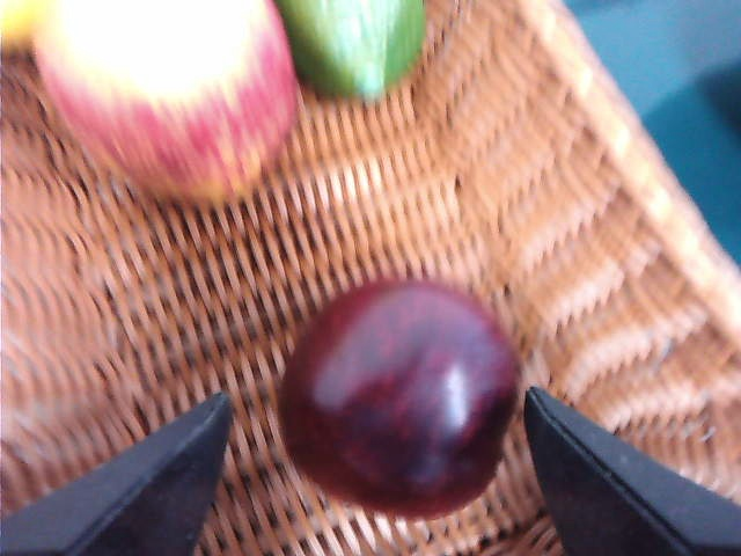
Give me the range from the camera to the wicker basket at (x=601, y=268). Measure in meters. 0.156
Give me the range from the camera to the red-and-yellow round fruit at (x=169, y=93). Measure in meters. 0.136
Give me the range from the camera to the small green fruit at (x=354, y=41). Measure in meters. 0.167
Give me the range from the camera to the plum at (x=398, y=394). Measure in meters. 0.116
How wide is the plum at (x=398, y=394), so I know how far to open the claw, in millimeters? 56
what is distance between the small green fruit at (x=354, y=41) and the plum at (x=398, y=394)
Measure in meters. 0.114
